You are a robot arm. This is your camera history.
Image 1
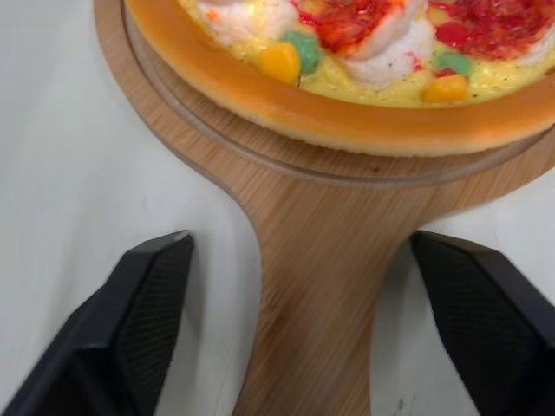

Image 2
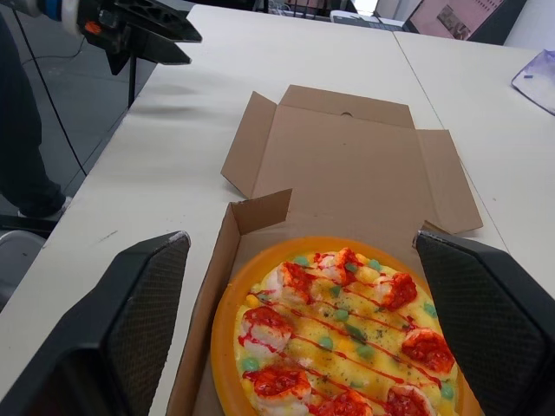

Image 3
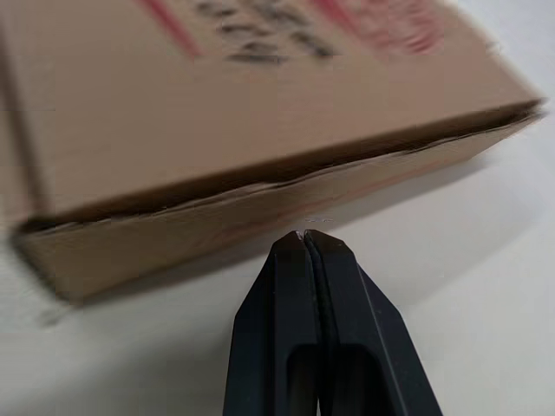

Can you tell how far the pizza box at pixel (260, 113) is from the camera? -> about 7.9 centimeters
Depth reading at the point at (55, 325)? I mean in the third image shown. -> about 8.7 centimeters
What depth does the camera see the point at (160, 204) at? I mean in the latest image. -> about 6.6 centimeters
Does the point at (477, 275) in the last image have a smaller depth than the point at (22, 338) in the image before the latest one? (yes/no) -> yes
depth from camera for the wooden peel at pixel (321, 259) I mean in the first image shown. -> about 9.4 centimeters
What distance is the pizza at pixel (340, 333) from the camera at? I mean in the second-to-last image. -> about 20.6 centimeters
